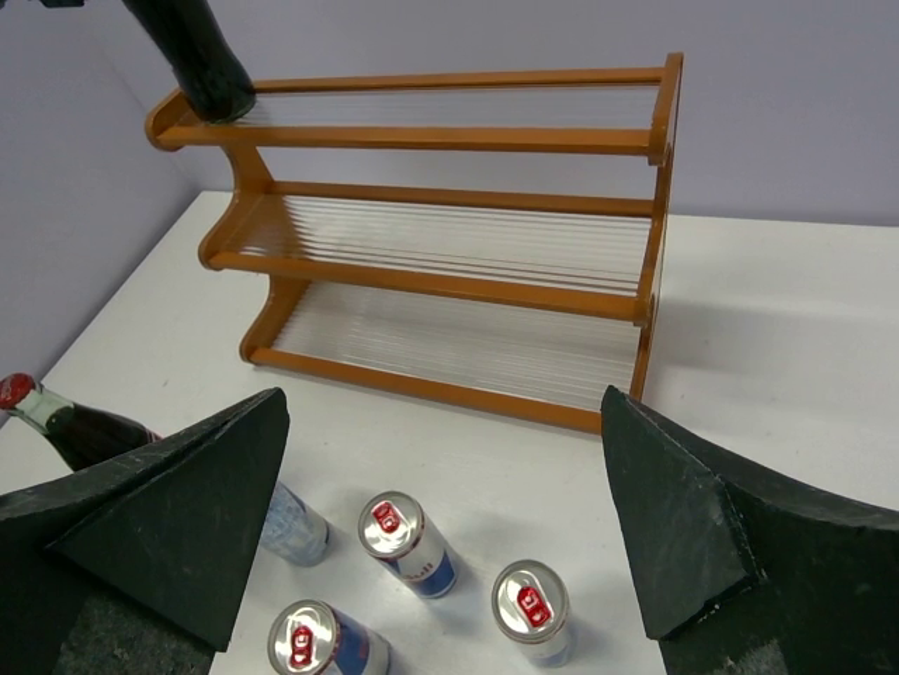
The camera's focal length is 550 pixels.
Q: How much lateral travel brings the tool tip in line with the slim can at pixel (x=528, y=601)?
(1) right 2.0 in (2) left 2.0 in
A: (1) right 2.0 in
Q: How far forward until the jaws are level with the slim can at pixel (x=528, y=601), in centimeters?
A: 1.8 cm.
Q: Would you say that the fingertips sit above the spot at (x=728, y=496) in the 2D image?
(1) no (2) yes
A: (2) yes
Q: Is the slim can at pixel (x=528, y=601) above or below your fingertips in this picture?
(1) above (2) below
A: (2) below
